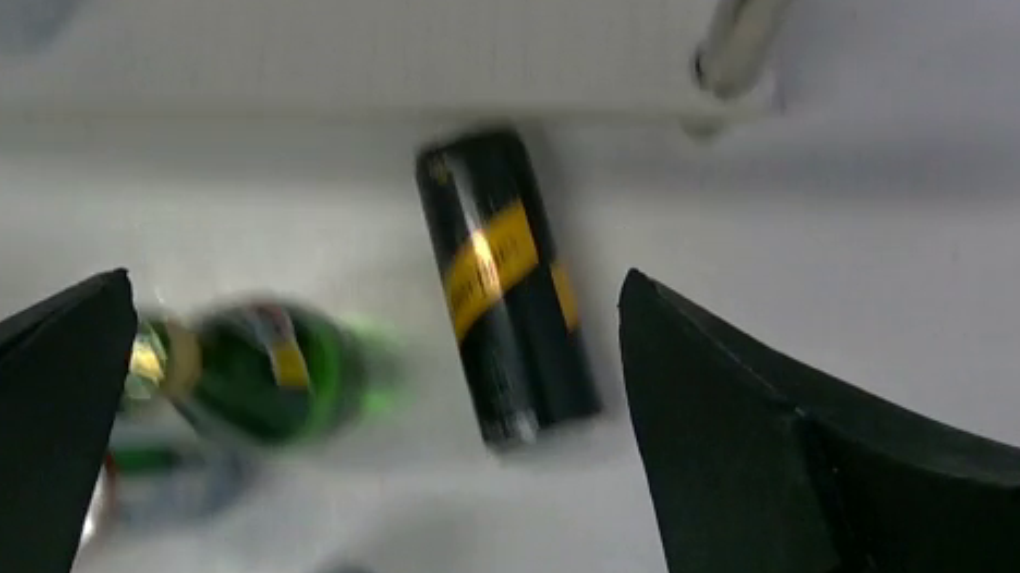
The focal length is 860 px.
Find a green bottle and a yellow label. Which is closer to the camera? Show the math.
Green bottle: pixel (266, 373), depth ≈ 31.5 cm
Yellow label: pixel (500, 253), depth ≈ 37.7 cm
Compare the depths: 31.5 < 37.7
Closer to the camera: green bottle
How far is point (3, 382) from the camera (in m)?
0.103
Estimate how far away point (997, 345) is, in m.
0.382
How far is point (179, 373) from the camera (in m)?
0.264
